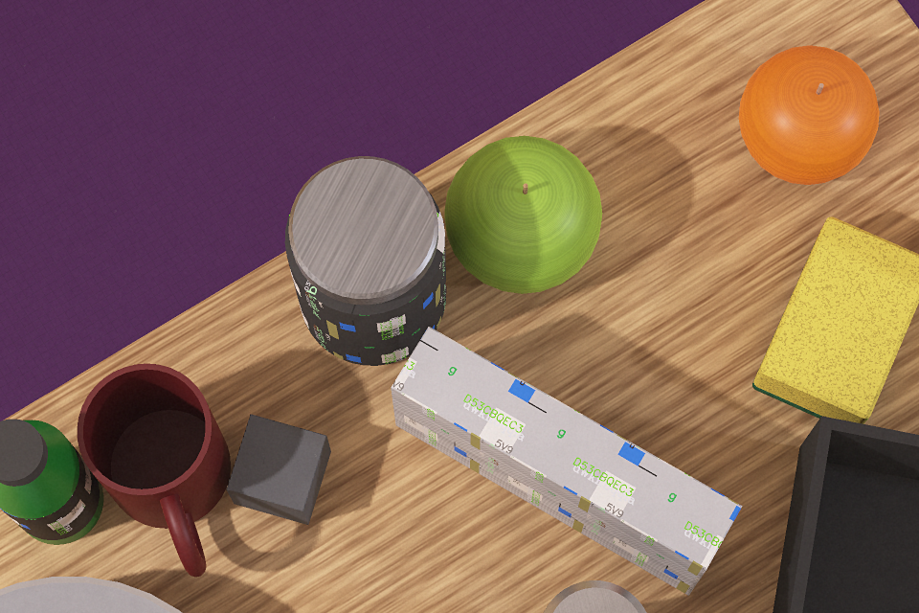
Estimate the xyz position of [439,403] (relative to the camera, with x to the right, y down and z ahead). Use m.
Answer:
(-0.010, 0.048, 1.104)

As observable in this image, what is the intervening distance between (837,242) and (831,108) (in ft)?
0.23

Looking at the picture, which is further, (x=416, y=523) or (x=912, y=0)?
(x=912, y=0)

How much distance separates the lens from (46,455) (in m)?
1.06

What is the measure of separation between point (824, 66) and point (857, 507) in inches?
9.14

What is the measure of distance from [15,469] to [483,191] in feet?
0.91

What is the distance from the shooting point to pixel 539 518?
117.8cm

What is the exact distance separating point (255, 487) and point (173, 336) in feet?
0.36

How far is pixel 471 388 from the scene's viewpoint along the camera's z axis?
43.56 inches

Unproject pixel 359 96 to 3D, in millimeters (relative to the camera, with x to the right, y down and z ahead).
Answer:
(-101, -212, 2251)

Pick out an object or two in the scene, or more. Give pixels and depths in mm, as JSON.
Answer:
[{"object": "bottle", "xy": [46, 483], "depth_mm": 1076}, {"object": "mug", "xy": [154, 448], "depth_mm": 1184}]

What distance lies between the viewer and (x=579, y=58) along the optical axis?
226.1cm

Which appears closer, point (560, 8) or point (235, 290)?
point (235, 290)

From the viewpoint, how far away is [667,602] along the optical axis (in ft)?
3.83

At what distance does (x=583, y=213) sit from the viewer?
1.16 m

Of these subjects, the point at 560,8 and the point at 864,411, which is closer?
the point at 864,411

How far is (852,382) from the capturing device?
1.16 meters

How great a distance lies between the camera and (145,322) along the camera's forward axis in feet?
7.18
